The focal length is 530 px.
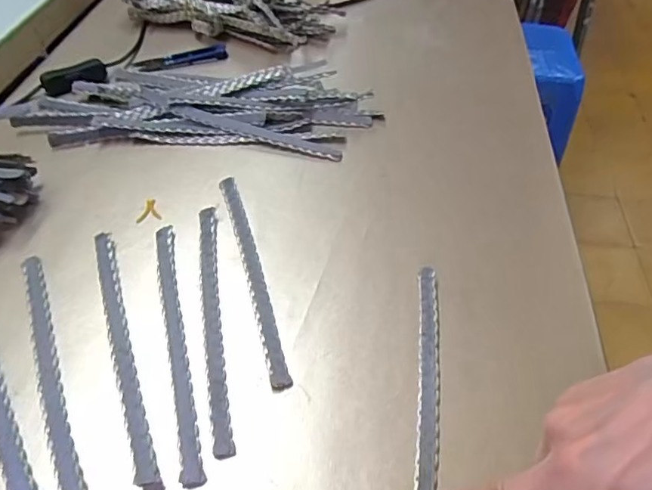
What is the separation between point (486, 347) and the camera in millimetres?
348

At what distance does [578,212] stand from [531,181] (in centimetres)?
113.4

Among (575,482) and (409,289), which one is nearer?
(575,482)

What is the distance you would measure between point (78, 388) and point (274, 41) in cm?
41.7

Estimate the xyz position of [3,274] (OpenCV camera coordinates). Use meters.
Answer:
(-0.227, 0.021, 0.370)

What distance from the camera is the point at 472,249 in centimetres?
40.8

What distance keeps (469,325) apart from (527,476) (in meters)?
0.128

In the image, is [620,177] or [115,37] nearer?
[115,37]

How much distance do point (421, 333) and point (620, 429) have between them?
0.467 ft

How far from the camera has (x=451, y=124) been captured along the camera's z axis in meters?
0.518

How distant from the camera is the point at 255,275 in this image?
37.1 centimetres

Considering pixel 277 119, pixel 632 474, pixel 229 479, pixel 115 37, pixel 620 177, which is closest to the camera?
pixel 632 474

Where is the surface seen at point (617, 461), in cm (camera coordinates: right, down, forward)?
(11.7, 8.7, 21.1)

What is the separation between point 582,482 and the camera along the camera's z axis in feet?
0.701

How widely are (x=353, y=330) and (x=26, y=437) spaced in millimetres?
201

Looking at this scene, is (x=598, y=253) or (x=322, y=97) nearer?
(x=322, y=97)

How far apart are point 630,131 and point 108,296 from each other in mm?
1790

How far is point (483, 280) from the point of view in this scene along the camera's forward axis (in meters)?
0.383

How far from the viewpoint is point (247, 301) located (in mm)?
362

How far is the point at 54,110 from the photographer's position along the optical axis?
482 mm

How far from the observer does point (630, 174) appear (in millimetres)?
1580

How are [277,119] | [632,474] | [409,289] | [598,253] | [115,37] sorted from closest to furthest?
[632,474]
[409,289]
[277,119]
[115,37]
[598,253]

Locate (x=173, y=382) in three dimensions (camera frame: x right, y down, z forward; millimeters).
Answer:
(-92, 82, 315)
